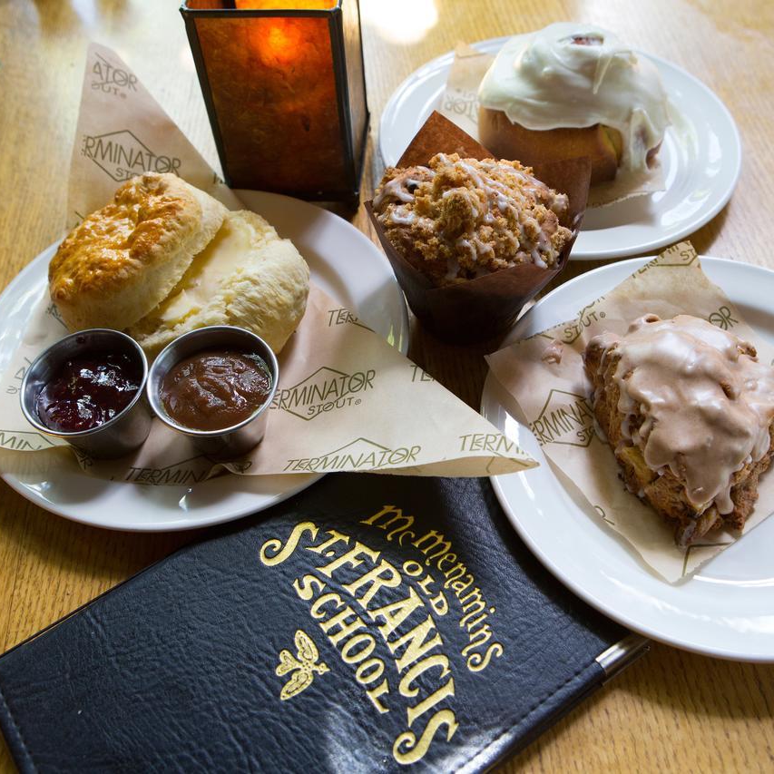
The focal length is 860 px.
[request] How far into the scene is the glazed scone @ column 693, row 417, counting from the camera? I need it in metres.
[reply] 0.378 metres
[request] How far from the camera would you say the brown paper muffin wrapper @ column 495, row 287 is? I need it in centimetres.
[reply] 40.4 centimetres
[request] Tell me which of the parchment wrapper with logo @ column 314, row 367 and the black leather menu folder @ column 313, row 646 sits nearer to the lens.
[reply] the black leather menu folder
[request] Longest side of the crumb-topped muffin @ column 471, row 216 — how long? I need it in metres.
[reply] 0.095 metres
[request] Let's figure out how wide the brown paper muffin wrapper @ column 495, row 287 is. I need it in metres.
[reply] 0.096 metres
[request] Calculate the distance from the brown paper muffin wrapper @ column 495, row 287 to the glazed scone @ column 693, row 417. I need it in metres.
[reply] 0.107 metres
